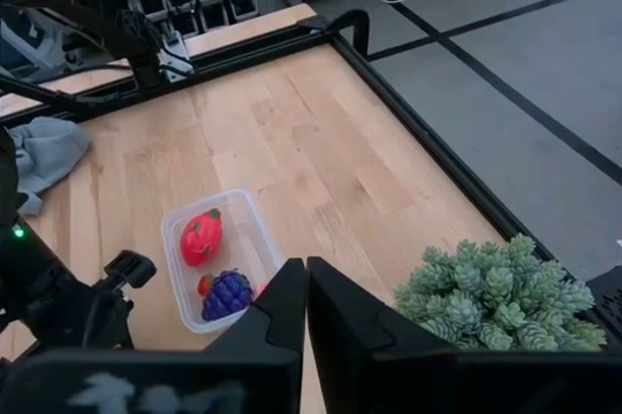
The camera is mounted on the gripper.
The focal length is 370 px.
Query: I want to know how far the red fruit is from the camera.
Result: Roughly 458 mm from the viewpoint.
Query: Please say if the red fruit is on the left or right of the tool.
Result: The red fruit? left.
